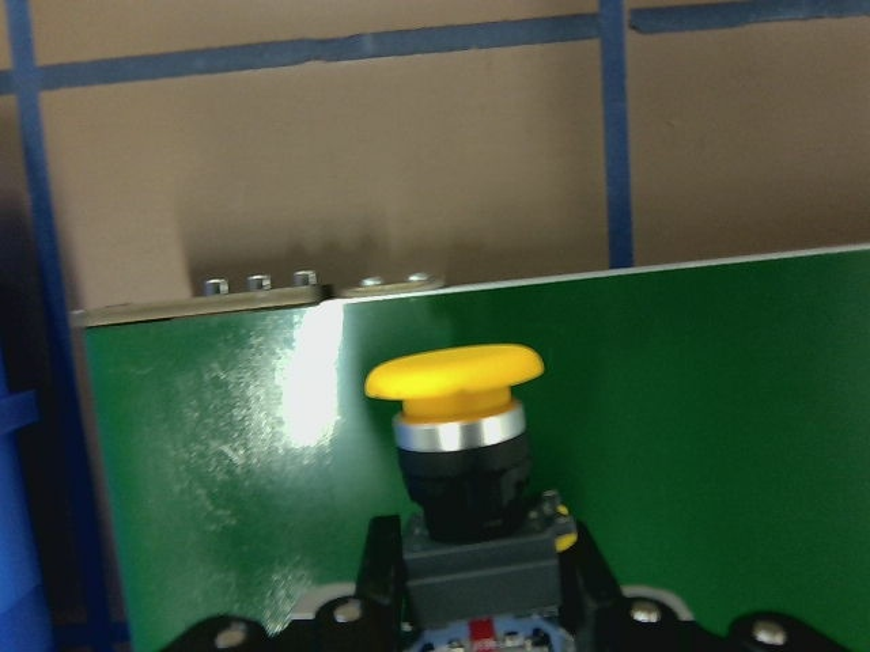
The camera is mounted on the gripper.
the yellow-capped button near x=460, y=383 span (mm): 40
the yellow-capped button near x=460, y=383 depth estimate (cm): 13.3
